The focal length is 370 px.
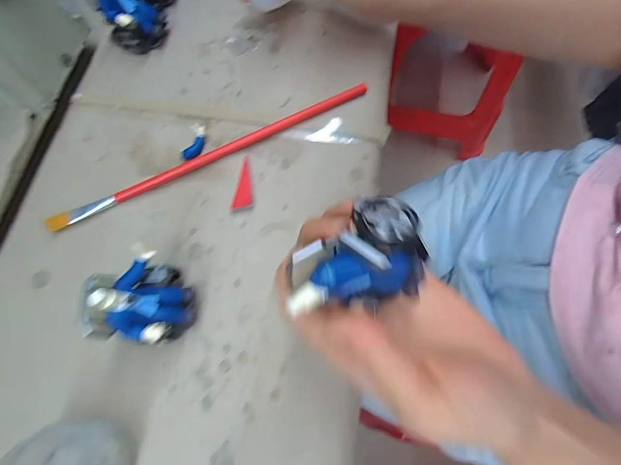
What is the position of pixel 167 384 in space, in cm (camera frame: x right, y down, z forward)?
(-9.2, 9.8, 24.4)

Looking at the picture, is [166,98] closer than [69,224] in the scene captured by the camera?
No

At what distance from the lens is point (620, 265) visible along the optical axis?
0.26 metres

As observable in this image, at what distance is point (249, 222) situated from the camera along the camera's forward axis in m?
0.27

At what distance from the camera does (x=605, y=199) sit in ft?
0.95

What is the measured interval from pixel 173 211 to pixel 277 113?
113mm

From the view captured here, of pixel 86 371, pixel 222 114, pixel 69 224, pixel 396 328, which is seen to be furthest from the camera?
pixel 222 114

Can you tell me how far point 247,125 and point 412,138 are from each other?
31.59 inches

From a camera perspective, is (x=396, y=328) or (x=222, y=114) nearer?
(x=396, y=328)

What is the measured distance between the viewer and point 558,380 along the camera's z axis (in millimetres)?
297

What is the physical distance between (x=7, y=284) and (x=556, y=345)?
1.335 ft

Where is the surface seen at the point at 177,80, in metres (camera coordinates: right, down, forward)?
(-0.112, -0.129, 0.315)

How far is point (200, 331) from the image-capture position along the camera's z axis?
0.25 m

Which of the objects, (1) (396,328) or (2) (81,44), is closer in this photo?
(1) (396,328)

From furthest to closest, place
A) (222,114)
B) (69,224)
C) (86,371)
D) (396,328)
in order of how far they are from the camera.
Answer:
(222,114), (69,224), (86,371), (396,328)

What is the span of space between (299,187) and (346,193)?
0.04 meters

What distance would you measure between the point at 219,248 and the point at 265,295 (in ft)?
0.16

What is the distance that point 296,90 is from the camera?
1.010ft

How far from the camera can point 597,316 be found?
26.5 centimetres

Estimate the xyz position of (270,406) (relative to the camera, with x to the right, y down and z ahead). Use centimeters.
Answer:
(-2.5, 10.8, 23.4)

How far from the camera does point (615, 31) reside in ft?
0.97

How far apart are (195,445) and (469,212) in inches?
12.85

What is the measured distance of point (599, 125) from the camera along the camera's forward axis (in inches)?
40.66
